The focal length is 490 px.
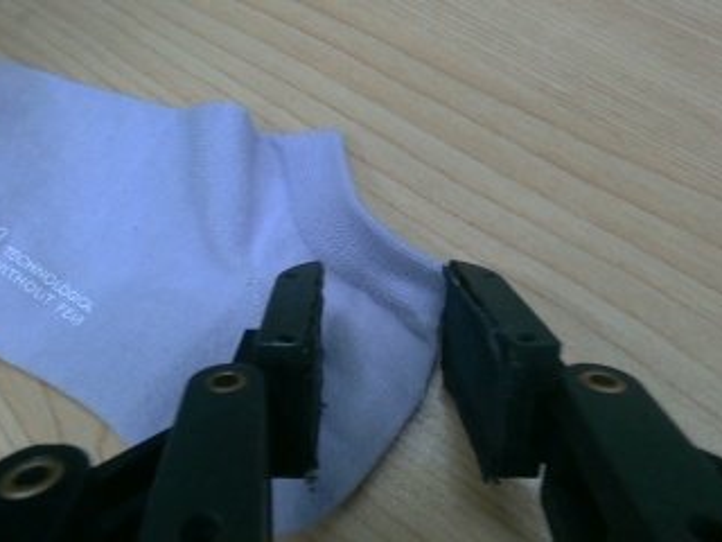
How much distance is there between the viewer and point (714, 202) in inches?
4.80

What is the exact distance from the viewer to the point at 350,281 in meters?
0.098

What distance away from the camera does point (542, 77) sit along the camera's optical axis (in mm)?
143

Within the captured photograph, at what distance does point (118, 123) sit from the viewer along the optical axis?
14.4 cm

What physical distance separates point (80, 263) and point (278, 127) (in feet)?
0.215

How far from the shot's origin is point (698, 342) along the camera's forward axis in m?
0.108

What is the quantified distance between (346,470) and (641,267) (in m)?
0.082

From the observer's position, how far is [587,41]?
0.147m

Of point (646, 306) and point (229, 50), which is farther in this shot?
point (229, 50)

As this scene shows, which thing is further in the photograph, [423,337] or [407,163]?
[407,163]

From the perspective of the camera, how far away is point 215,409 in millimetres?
61

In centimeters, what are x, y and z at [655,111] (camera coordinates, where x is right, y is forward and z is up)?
(8.0, 13.5, 4.3)

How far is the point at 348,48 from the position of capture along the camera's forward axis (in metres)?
0.154

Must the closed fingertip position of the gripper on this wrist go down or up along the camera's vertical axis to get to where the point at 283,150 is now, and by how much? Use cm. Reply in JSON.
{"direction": "up", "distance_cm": 3.9}

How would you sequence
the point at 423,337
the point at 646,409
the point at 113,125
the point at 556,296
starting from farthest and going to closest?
the point at 113,125 > the point at 556,296 > the point at 423,337 > the point at 646,409

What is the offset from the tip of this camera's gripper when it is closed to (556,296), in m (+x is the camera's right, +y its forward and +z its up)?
(0.040, 0.002, 0.000)

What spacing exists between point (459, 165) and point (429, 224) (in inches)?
0.78

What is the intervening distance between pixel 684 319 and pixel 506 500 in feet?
0.185

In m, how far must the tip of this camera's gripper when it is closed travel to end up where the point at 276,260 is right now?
0.026

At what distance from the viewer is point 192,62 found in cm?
15.7

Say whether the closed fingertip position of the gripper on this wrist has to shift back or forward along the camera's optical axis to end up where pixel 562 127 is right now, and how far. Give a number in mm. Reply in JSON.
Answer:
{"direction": "forward", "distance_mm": 22}

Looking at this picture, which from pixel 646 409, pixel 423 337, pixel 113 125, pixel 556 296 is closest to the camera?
pixel 646 409

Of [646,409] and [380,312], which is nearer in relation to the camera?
[646,409]

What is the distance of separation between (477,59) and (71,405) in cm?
14.4

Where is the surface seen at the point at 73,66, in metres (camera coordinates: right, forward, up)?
(-0.097, 0.161, 0.069)

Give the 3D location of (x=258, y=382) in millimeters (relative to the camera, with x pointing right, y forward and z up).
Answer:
(-14, 66, -15)

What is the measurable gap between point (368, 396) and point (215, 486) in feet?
0.136
